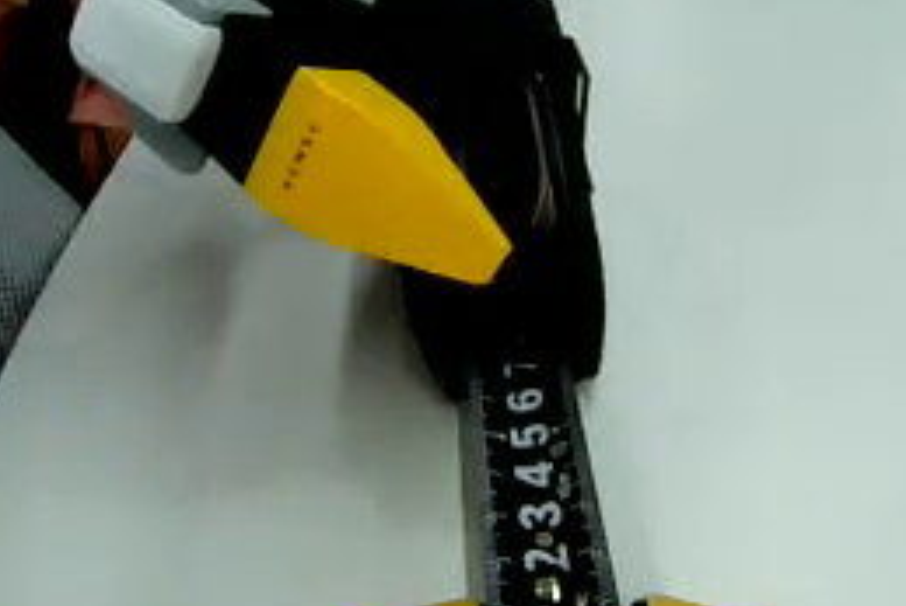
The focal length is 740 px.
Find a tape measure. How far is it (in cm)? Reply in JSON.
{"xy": [547, 569], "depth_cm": 11.8}
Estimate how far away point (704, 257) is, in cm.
21.0
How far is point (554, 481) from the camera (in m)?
0.139
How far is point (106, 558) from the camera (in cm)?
14.5
